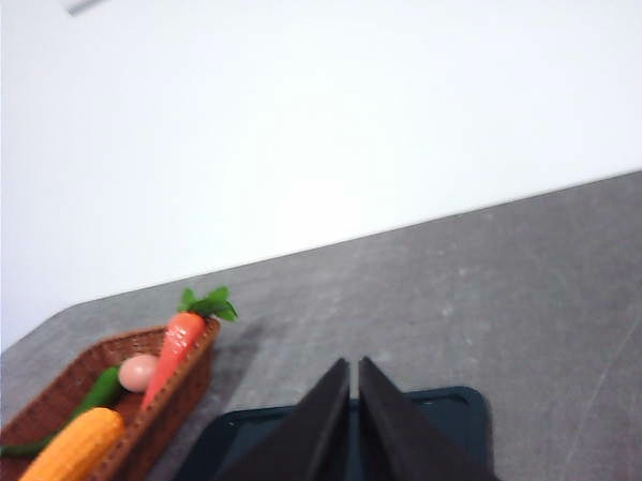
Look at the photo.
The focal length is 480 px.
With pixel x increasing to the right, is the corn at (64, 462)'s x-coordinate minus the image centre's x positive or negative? Negative
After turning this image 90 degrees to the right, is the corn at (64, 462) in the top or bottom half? Top
